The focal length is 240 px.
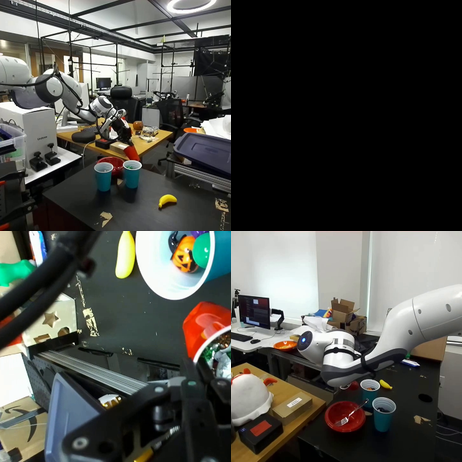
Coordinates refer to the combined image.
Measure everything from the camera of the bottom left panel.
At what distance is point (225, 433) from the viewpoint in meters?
0.087

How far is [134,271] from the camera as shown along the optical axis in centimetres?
45.3

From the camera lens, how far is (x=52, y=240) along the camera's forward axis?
67.8 centimetres

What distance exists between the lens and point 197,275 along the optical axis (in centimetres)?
26.2

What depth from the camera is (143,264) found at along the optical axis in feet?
0.869

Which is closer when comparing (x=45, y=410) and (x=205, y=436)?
(x=205, y=436)

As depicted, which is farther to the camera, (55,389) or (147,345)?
(55,389)

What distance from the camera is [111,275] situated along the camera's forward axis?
51.6 cm

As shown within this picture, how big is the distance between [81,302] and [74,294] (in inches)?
1.51

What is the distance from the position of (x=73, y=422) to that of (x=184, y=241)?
516 millimetres

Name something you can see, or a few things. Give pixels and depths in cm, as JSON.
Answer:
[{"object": "pumpkin", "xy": [183, 260], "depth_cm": 25.5}]

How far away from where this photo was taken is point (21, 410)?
111.1cm

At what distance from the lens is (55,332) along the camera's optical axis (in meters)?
0.714

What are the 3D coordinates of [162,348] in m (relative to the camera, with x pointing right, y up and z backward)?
(0.094, -0.003, -0.461)

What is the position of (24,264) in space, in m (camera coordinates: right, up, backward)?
(-0.272, 0.249, -0.761)

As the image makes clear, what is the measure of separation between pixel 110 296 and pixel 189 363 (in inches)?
16.44

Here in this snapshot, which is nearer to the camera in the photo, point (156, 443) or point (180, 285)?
point (156, 443)

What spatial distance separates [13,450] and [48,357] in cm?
32.4
